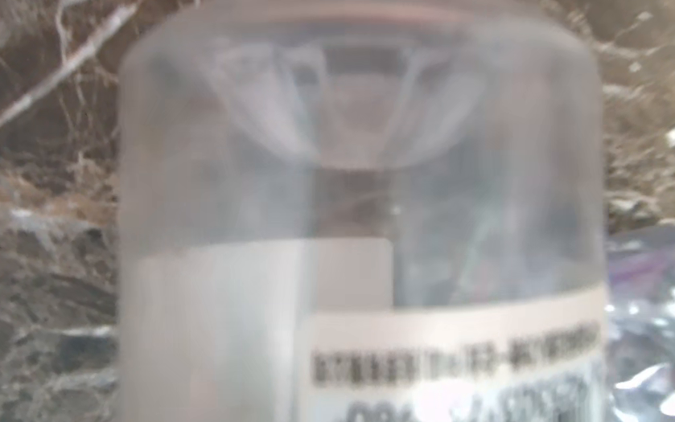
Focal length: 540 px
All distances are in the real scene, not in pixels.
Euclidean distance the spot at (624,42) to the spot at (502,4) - 0.04 meters
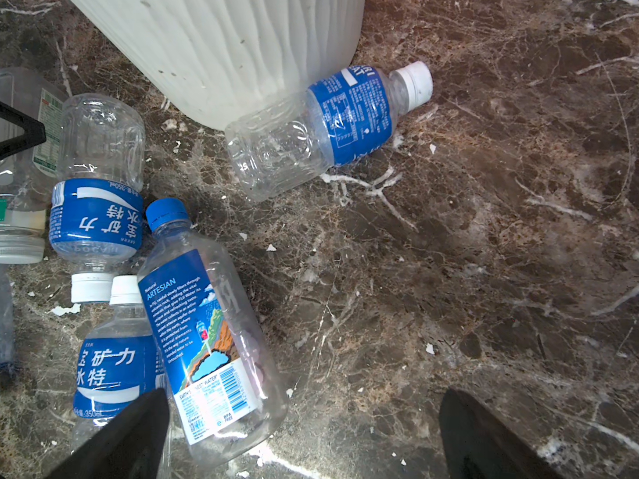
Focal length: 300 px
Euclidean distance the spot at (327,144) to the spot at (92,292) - 0.21 meters
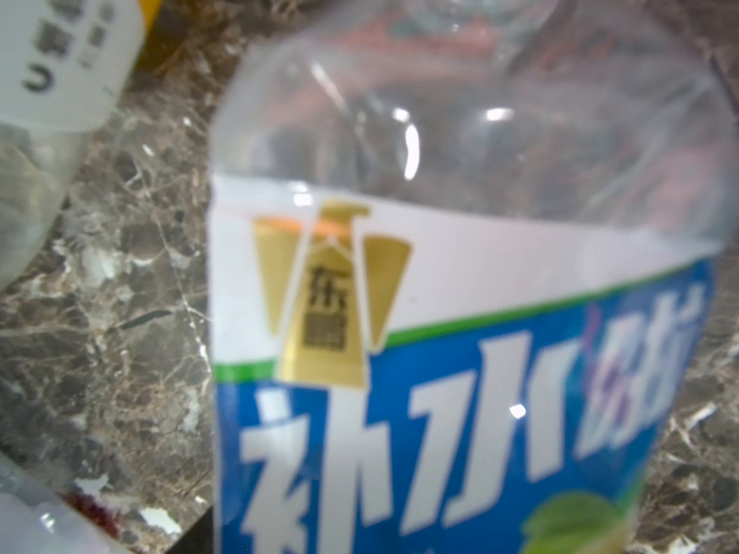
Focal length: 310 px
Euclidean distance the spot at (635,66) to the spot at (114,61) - 0.12 meters
